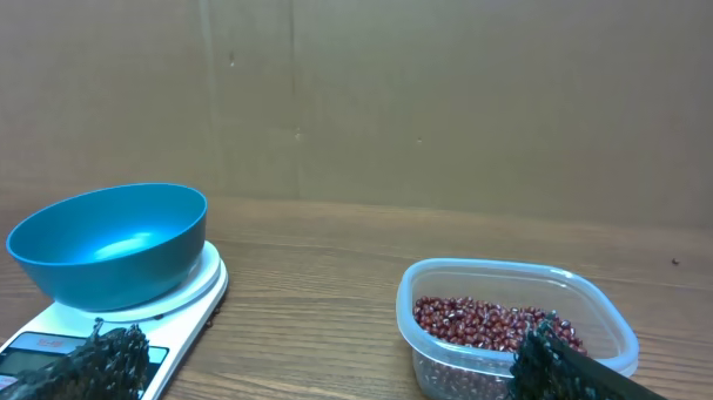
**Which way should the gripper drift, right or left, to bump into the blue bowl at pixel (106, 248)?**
left

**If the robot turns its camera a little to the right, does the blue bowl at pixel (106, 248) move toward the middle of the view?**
no

